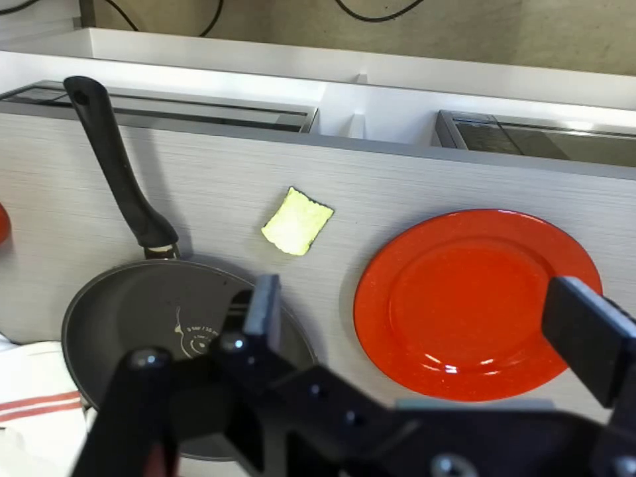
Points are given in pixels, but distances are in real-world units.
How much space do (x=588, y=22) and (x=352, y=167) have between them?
113.3cm

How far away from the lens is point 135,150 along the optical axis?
517mm

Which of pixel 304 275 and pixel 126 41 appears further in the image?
pixel 126 41

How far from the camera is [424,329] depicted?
574mm

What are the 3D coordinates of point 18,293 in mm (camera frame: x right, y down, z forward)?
(-391, 72, 635)

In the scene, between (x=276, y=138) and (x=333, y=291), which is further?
(x=333, y=291)

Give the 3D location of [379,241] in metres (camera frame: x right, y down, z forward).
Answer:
(0.067, 0.003, 0.532)

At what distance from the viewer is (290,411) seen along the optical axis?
0.291 ft

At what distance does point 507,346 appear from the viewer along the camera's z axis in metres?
0.571

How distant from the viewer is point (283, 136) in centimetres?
50.8

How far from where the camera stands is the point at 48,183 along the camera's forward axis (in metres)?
0.549

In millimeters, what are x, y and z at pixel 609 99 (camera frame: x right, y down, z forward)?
(682, -325, 1139)

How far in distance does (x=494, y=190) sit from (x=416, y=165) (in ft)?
0.272

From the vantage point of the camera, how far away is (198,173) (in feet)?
1.706

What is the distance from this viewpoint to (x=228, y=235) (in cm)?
55.1

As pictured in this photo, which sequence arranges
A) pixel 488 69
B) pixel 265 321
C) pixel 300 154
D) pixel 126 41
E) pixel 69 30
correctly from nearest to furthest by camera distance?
pixel 265 321 → pixel 300 154 → pixel 488 69 → pixel 126 41 → pixel 69 30

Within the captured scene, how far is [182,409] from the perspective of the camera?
108 mm

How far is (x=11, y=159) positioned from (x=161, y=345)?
28.2cm

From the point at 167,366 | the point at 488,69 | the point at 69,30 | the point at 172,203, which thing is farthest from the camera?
the point at 69,30

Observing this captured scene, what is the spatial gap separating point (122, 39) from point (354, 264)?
3.253 ft

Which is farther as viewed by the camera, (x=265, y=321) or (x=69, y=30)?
(x=69, y=30)

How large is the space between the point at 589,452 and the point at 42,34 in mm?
1401

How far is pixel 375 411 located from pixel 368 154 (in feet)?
1.376
